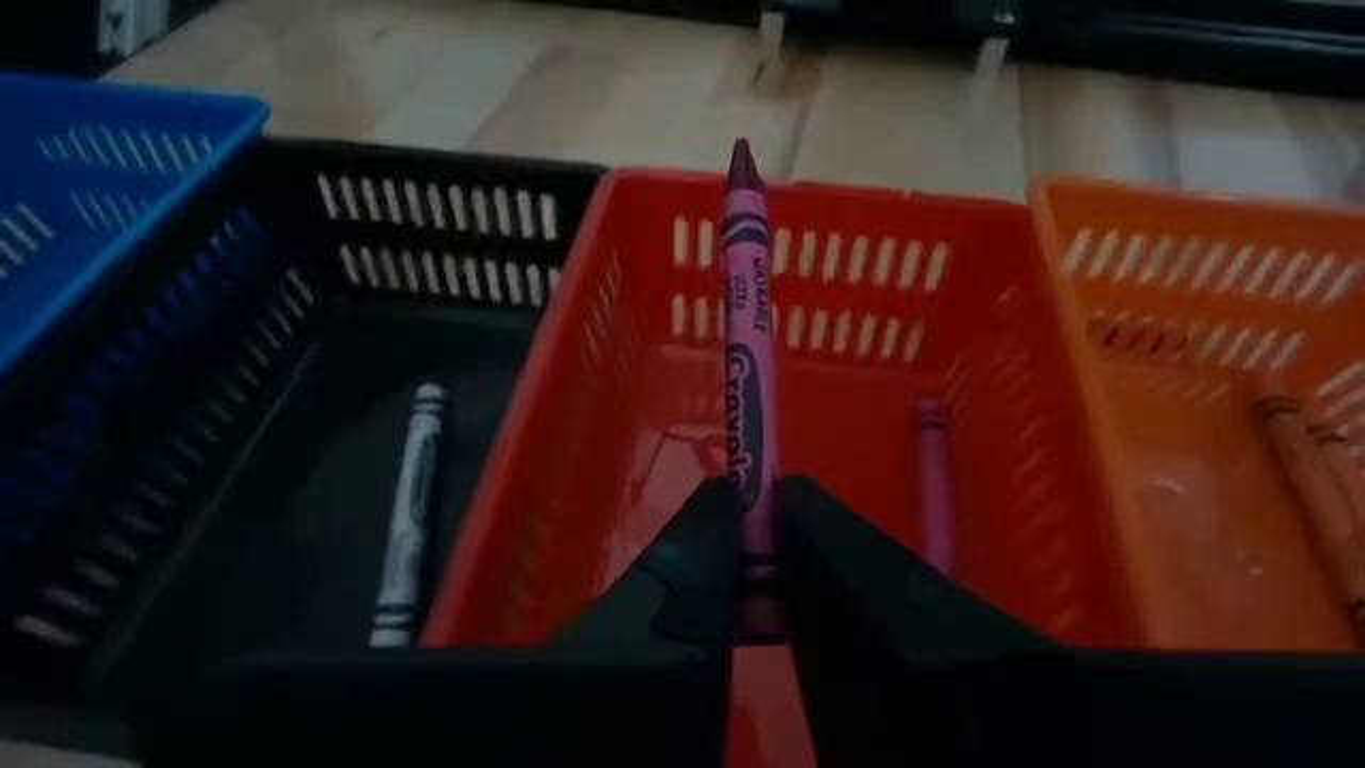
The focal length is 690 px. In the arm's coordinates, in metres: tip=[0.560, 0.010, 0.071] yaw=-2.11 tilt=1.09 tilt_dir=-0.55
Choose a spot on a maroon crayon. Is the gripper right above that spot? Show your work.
Maroon crayon: pixel (745, 321)
Where the gripper would land: (758, 505)
Error right in the image ≈ -0.003 m
Error up in the image ≈ 0.024 m
Image right, in the arm's axes = (cos(yaw), sin(yaw)) = (cos(-2.11), sin(-2.11)) = (-0.513, -0.858)
Image up, in the arm's axes = (-sin(yaw), cos(yaw)) = (0.858, -0.513)
Move = error right × image right + error up × image up = -0.003 × (-0.513, -0.858) + 0.024 × (0.858, -0.513) = (0.022, -0.010) m
New position = tip + move = (0.560, 0.010) + (0.022, -0.010) = (0.582, 0.000) m
Distance to move = √(0.022² + (-0.010)²) = 0.024 m
Lined up (within 0.02 m)? 0.024 ≥ 0.02, so no
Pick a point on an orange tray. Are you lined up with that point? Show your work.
Orange tray: pixel (1195, 406)
Where the gripper would land: (758, 505)
Error right in the image ≈ 0.142 m
Error up in the image ≈ 0.073 m
Image right, in the arm's axes = (cos(yaw), sin(yaw)) = (cos(-2.11), sin(-2.11)) = (-0.513, -0.858)
Image up, in the arm's axes = (-sin(yaw), cos(yaw)) = (0.858, -0.513)
Move = error right × image right + error up × image up = 0.142 × (-0.513, -0.858) + 0.073 × (0.858, -0.513) = (-0.010, -0.159) m
New position = tip + move = (0.560, 0.010) + (-0.010, -0.159) = (0.550, -0.149) m
Distance to move = √((-0.010)² + (-0.159)²) = 0.159 m
Lined up (within 0.02 m)? 0.159 ≥ 0.02, so no
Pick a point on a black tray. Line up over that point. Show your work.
Black tray: pixel (280, 427)
Where the gripper would land: (758, 505)
Error right in the image ≈ -0.129 m
Error up in the image ≈ 0.065 m
Image right, in the arm's axes = (cos(yaw), sin(yaw)) = (cos(-2.11), sin(-2.11)) = (-0.513, -0.858)
Image up, in the arm's axes = (-sin(yaw), cos(yaw)) = (0.858, -0.513)
Move = error right × image right + error up × image up = -0.129 × (-0.513, -0.858) + 0.065 × (0.858, -0.513) = (0.122, 0.077) m
New position = tip + move = (0.560, 0.010) + (0.122, 0.077) = (0.682, 0.087) m
Distance to move = √(0.122² + 0.077²) = 0.144 m
Lined up already (within 0.02 m)? 0.144 ≥ 0.02, so no
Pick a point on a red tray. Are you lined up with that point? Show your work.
Red tray: pixel (638, 406)
Where the gripper would land: (758, 505)
Error right in the image ≈ -0.024 m
Error up in the image ≈ 0.072 m
Image right, in the arm's axes = (cos(yaw), sin(yaw)) = (cos(-2.11), sin(-2.11)) = (-0.513, -0.858)
Image up, in the arm's axes = (-sin(yaw), cos(yaw)) = (0.858, -0.513)
Move = error right × image right + error up × image up = -0.024 × (-0.513, -0.858) + 0.072 × (0.858, -0.513) = (0.074, -0.016) m
New position = tip + move = (0.560, 0.010) + (0.074, -0.016) = (0.634, -0.006) m
Distance to move = √(0.074² + (-0.016)²) = 0.076 m
Lined up (within 0.02 m)? 0.076 ≥ 0.02, so no
